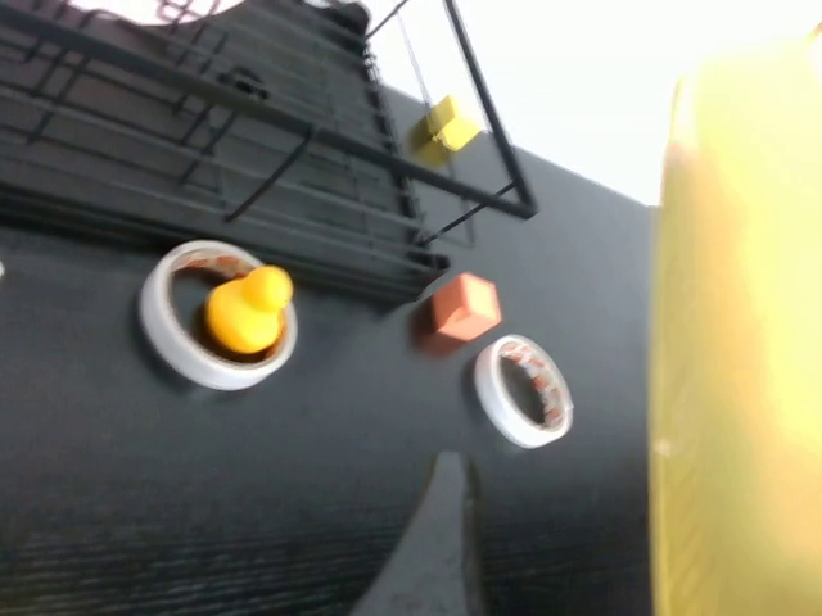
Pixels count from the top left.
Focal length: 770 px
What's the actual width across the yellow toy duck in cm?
5.3 cm
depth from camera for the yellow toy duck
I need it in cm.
46.9 cm
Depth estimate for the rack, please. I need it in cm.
45.7 cm
